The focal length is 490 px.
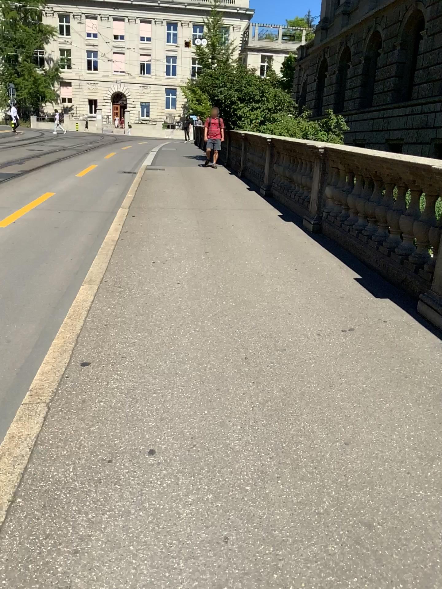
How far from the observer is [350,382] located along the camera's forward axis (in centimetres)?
272

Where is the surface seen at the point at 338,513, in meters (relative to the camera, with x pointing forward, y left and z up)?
(1.82, -0.43, -0.82)

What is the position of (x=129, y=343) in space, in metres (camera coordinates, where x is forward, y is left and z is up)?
(3.12, 0.59, -0.32)

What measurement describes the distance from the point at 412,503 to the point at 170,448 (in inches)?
39.1

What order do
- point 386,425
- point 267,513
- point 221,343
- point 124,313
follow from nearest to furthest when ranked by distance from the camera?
1. point 267,513
2. point 386,425
3. point 221,343
4. point 124,313

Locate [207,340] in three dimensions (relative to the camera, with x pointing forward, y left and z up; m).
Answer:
(3.20, 0.10, -0.31)

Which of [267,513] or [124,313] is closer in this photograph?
[267,513]

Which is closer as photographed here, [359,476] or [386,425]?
[359,476]

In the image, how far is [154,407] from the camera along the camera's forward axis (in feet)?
8.01

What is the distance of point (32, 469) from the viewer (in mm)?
2000

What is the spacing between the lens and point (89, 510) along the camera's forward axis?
1.79 m

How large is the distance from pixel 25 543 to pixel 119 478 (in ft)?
1.33

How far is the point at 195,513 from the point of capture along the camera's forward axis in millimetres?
1801

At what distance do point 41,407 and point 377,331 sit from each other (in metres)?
2.20

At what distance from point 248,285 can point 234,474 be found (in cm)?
235

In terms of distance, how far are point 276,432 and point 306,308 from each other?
1.64 metres

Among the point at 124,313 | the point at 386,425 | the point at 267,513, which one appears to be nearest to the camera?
the point at 267,513

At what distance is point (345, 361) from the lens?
2953 millimetres

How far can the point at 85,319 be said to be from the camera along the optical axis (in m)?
3.44

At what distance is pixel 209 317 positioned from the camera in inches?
140

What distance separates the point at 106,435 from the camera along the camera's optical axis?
2213 millimetres

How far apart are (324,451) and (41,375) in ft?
5.11
